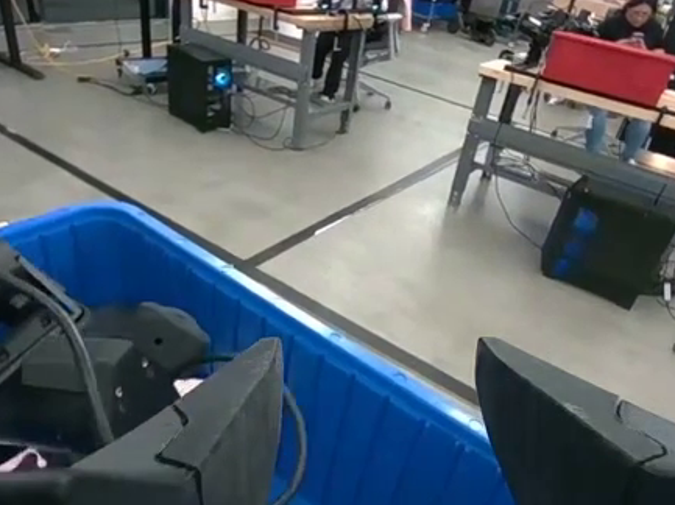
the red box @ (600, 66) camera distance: 2.37 meters
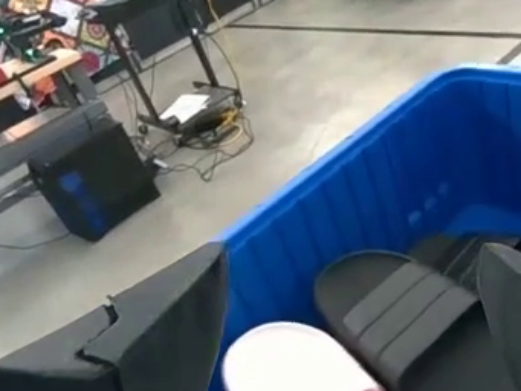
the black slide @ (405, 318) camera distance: 0.41 meters
